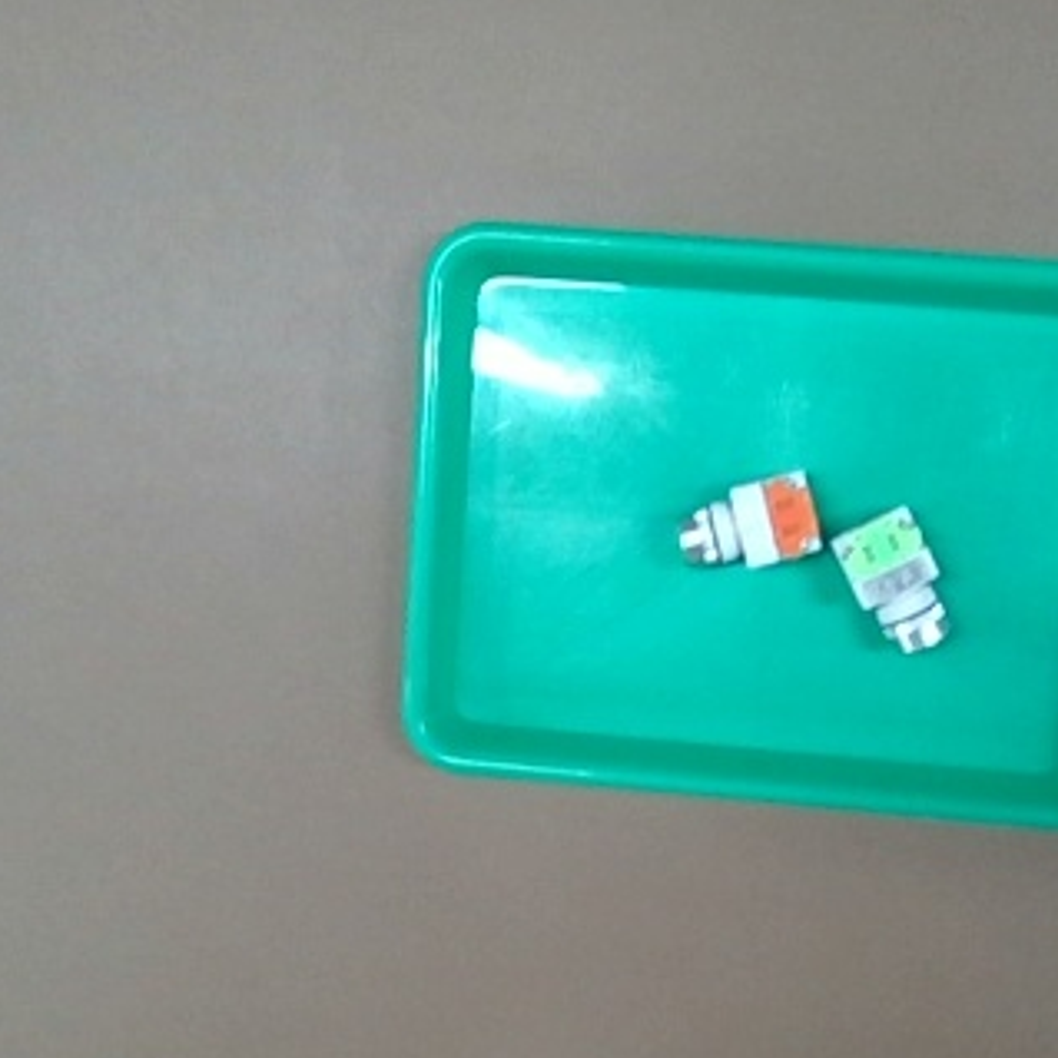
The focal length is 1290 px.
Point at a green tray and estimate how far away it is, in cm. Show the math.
Position in the image: (608, 376)
Edge pixels: (773, 797), (809, 248)
Span in the image = sqrt((809 - 773)^2 + (797 - 248)^2) = 550 px
Actual span: about 24.9 cm
Depth = focal length * actual span / span in the image = 1290 * 24.9 / 550 = 58.4 cm
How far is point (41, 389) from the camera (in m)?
0.62
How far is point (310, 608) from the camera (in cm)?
63.1
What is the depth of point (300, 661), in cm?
63.6
